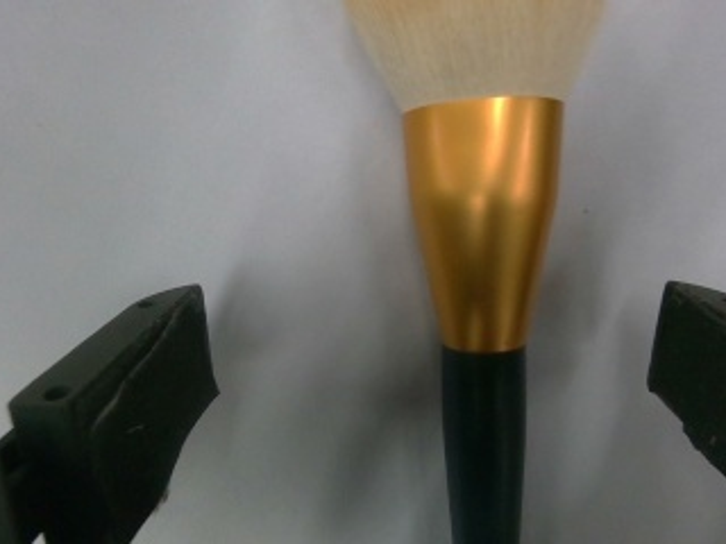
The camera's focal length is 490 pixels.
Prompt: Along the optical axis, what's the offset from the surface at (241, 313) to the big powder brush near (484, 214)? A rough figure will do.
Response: -24mm

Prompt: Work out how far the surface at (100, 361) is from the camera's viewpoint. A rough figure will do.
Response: 63mm

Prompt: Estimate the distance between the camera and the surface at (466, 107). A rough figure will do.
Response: 82mm

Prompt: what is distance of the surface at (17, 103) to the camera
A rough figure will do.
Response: 105mm

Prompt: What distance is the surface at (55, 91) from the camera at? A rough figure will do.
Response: 105mm

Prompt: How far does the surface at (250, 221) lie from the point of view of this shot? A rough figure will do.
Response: 107mm

